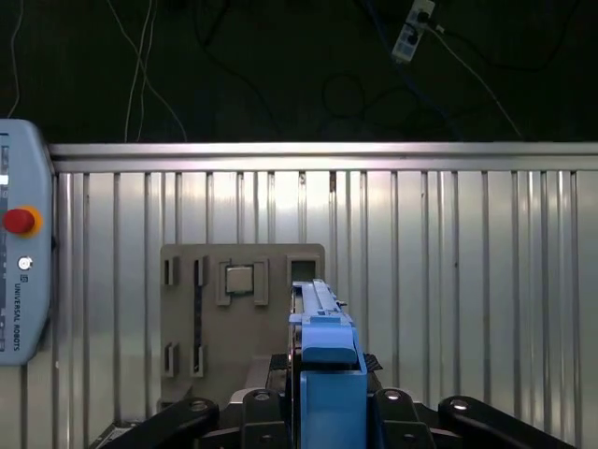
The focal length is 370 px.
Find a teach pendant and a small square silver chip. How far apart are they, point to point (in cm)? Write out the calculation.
Teach pendant: at (19, 271), depth ≈ 43.9 cm
Small square silver chip: at (241, 278), depth ≈ 46.0 cm
Gap in the image plane ≈ 26.4 cm
Depth gap = 46.0 - 43.9 = 2.1 cm
Distance = √(gap in the image plane² + depth gap²) = √(26.4² + 2.1²) = 26.5 cm
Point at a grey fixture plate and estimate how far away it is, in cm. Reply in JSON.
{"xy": [187, 317], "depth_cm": 46.6}
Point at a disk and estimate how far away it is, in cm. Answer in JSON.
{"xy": [324, 346], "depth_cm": 12.2}
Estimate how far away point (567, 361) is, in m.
0.482
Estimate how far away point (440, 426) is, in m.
0.111
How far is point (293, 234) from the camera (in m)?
0.481
